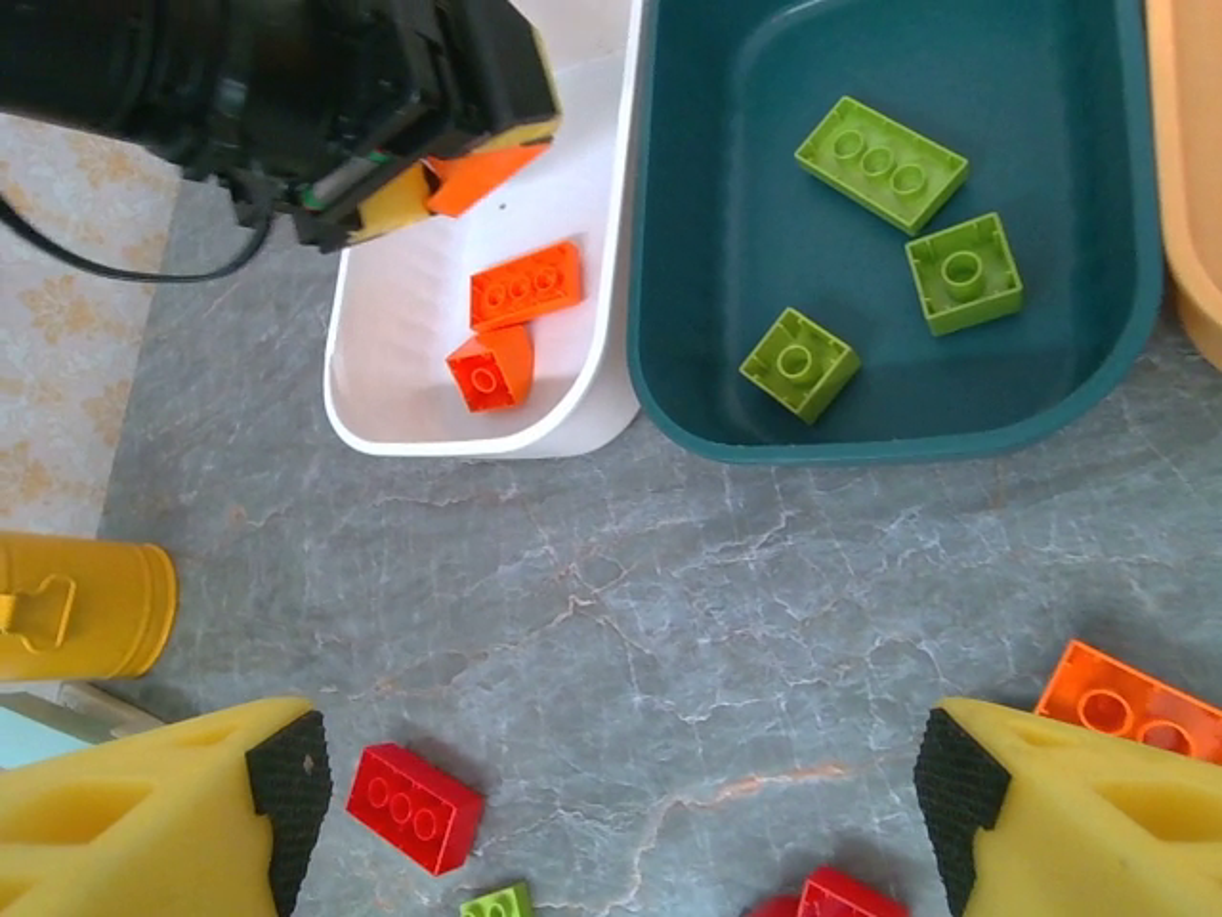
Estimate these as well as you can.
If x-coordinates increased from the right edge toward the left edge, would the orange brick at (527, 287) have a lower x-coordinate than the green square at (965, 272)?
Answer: no
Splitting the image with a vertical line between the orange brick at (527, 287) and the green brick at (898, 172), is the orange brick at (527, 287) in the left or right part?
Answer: left
